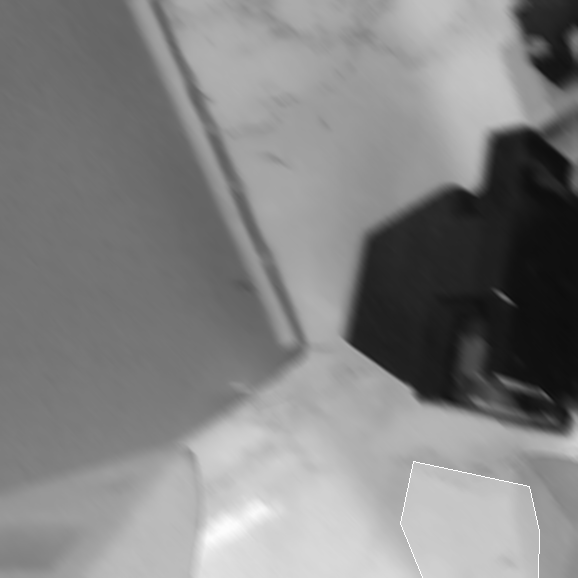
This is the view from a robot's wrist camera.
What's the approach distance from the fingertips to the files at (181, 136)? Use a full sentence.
Along where the gripper points, the separation between its tips and the files at (181, 136) is 13.8 centimeters.

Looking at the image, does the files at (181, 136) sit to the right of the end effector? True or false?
False

